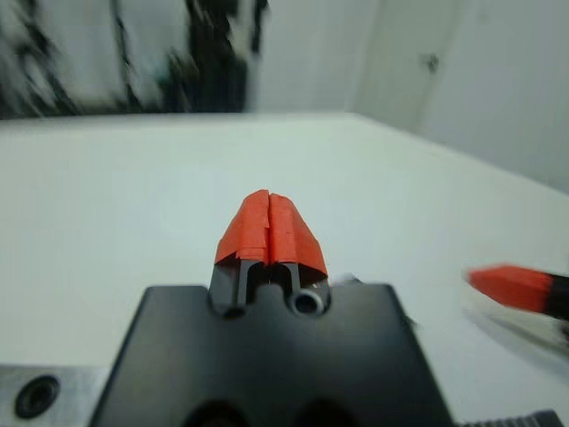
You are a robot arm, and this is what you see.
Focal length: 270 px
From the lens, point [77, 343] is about 6.5 in away.
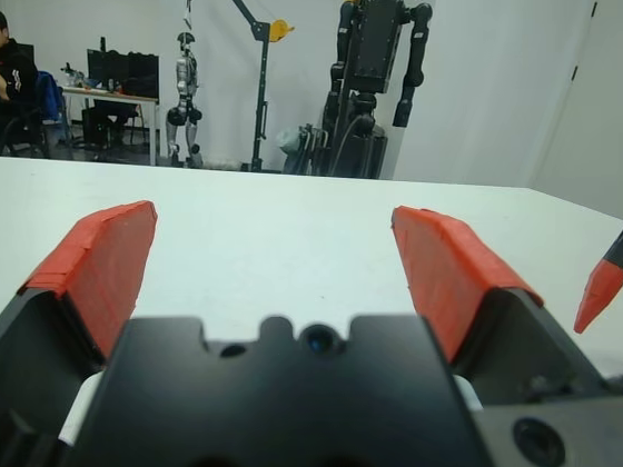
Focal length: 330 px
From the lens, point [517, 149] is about 150.0 in away.
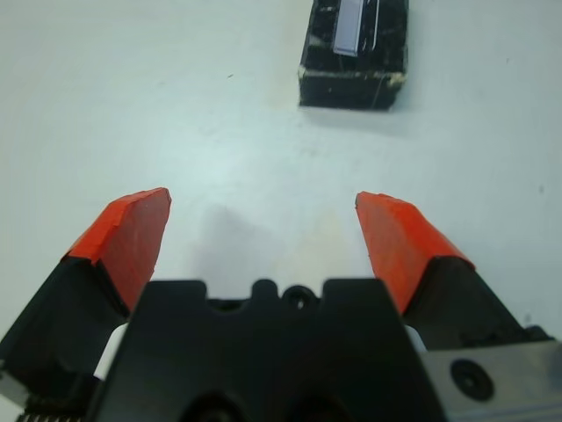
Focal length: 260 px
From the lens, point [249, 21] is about 7.6 in away.
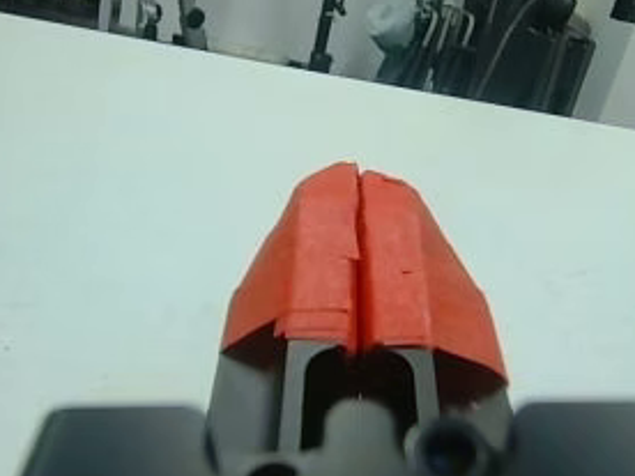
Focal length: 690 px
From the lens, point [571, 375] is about 9.9 in away.
